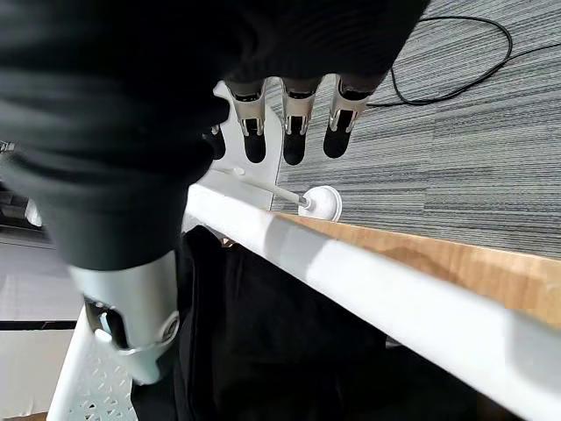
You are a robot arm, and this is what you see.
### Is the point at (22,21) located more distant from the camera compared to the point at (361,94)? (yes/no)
No

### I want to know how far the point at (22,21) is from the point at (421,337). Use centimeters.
9.8 cm

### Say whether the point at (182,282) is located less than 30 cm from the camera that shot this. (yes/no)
Yes

